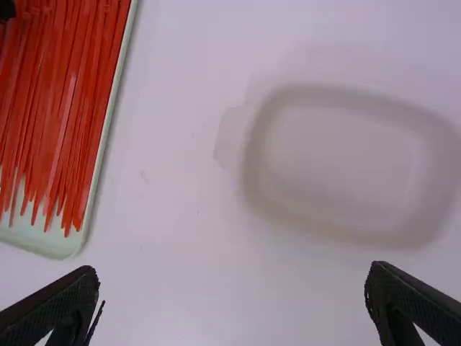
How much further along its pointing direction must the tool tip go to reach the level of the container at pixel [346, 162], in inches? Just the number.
7.4

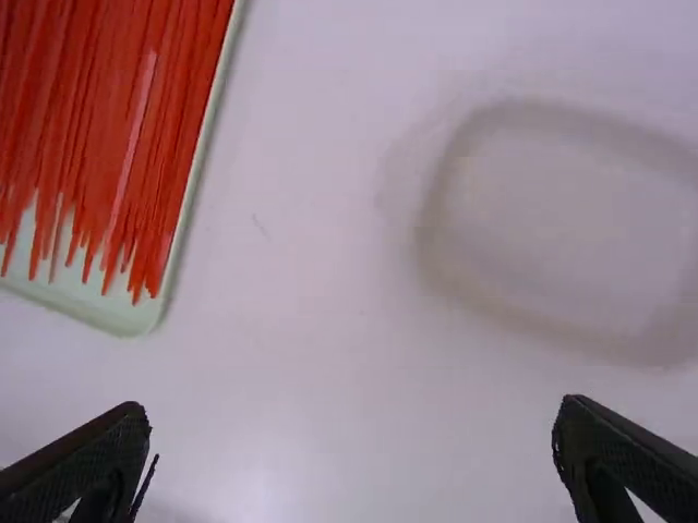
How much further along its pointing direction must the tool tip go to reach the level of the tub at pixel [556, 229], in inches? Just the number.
7.5

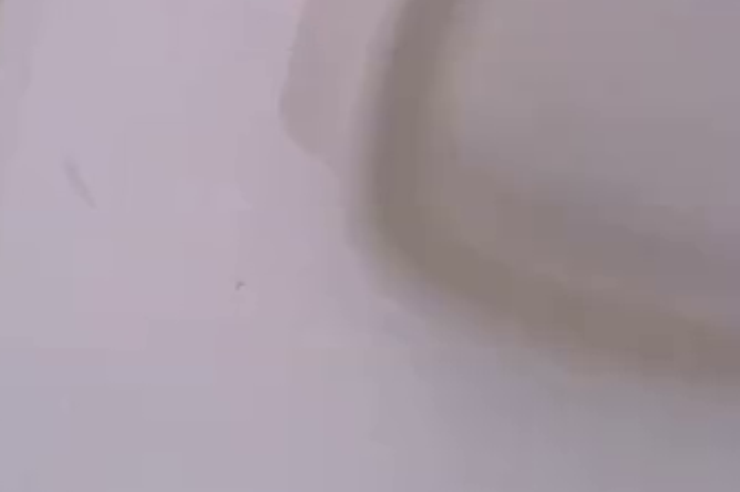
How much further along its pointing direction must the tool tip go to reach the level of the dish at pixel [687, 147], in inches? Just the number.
7.3

